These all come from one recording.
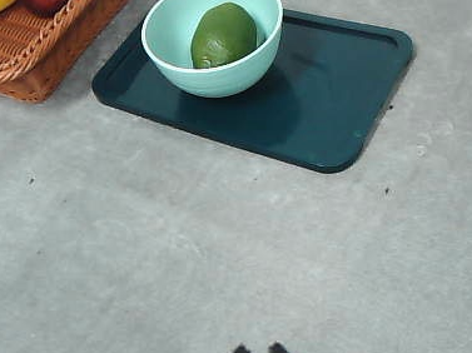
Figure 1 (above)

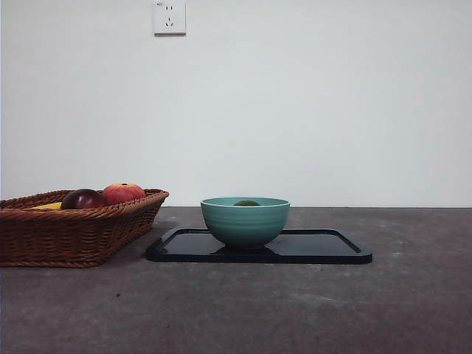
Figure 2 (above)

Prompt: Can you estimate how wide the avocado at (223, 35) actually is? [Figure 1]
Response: 5.2 centimetres

